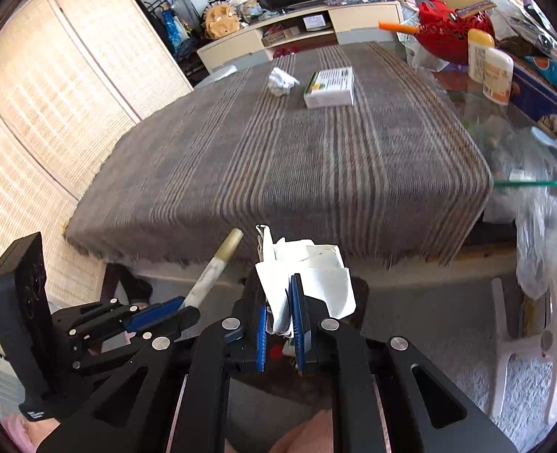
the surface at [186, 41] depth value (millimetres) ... 1396
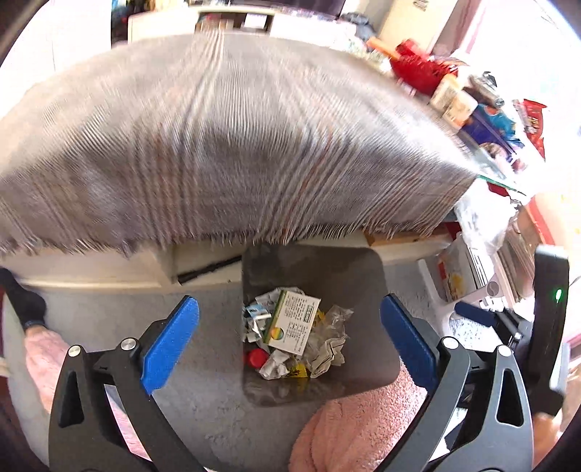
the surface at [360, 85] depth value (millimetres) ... 260
